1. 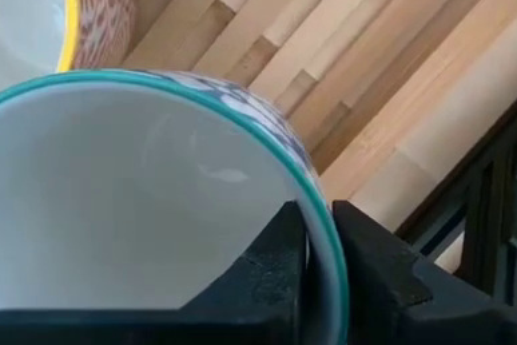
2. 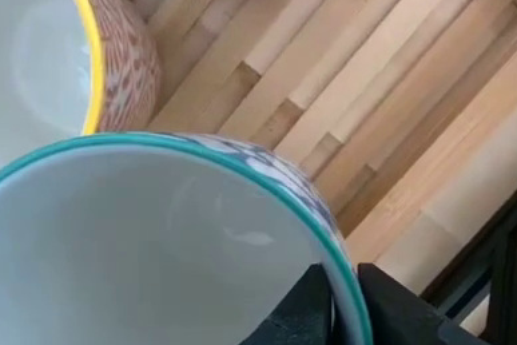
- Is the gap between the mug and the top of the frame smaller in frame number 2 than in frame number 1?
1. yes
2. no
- 2. no
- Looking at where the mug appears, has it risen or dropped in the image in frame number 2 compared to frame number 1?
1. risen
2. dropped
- 2. dropped
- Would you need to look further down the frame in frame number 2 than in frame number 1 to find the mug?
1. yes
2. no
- 1. yes
